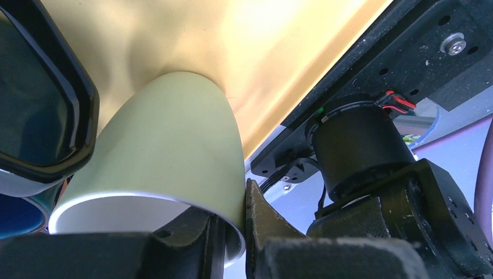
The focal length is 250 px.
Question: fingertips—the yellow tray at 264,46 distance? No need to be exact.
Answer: Measured at the fingertips, my distance to the yellow tray at 264,46 is 3 in.

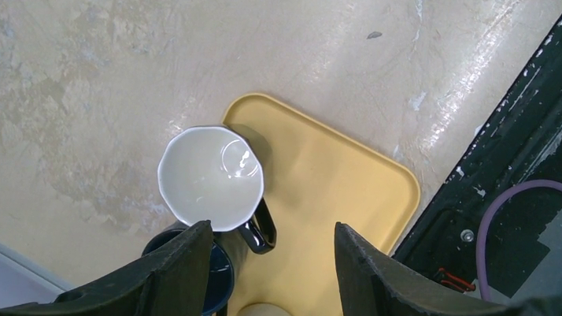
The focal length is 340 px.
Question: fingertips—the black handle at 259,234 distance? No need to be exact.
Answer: Measured at the fingertips, my distance to the black handle at 259,234 is 5 in.

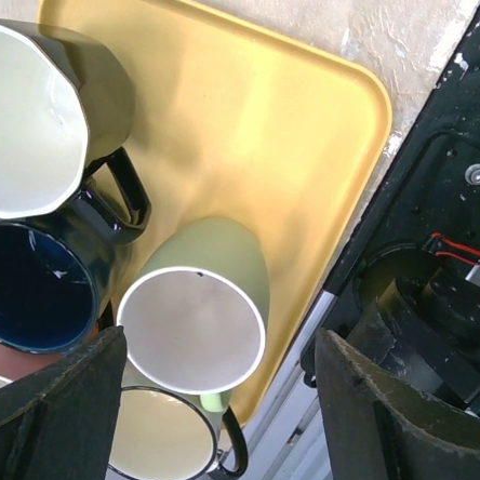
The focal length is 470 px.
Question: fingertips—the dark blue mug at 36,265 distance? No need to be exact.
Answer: Measured at the fingertips, my distance to the dark blue mug at 36,265 is 9 in.

